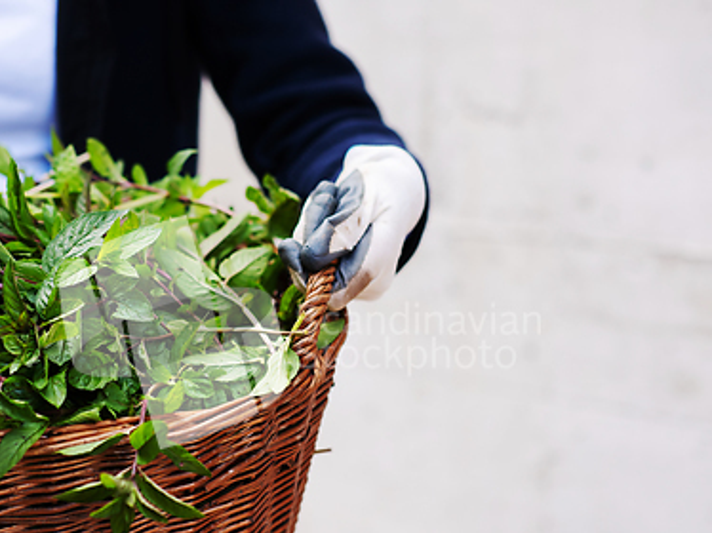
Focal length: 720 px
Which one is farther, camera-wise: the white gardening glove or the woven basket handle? The white gardening glove lies farther out.
